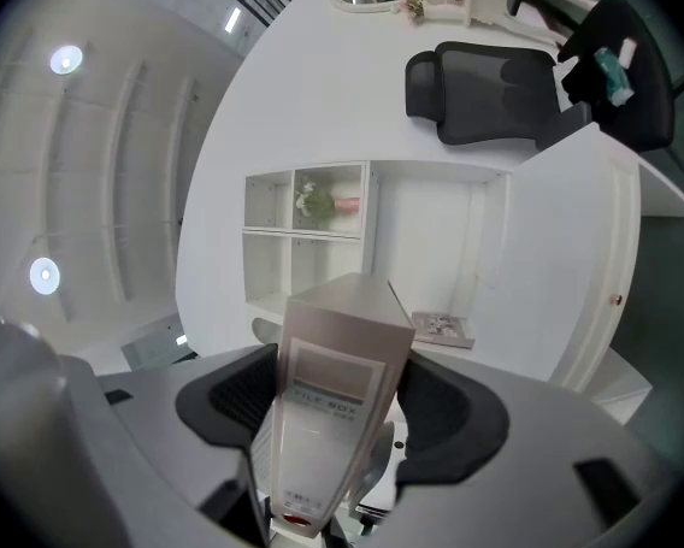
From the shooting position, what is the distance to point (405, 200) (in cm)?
80.2

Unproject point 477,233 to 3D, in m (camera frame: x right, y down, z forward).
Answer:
(0.619, -0.180, 0.707)

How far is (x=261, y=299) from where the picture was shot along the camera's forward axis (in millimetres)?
1054

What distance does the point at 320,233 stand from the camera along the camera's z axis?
0.727 meters

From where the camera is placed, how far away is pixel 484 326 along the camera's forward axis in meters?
0.614

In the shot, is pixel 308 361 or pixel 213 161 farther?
pixel 213 161

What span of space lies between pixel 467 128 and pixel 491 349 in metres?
0.887

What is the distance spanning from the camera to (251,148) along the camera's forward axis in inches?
40.55

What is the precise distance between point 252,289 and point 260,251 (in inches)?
9.27

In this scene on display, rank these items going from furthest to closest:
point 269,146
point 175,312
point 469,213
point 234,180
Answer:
point 175,312 > point 234,180 > point 269,146 > point 469,213

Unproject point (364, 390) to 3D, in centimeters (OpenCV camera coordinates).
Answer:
(1.0, 5.3, 7.5)

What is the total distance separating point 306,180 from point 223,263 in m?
1.124

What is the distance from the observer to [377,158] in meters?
0.580

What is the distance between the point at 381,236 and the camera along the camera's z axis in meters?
0.886

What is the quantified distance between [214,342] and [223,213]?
1.507 m

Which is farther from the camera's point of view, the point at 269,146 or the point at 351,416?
the point at 269,146

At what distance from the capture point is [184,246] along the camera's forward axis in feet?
5.386

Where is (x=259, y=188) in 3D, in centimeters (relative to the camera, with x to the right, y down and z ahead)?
(-46.0, -47.2, 89.8)

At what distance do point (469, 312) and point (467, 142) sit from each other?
2.582 ft

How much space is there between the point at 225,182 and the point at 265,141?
0.486m

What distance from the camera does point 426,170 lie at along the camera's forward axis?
0.622 metres

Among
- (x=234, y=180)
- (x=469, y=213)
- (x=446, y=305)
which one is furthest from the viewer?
(x=234, y=180)

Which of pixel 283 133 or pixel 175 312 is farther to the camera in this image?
pixel 175 312
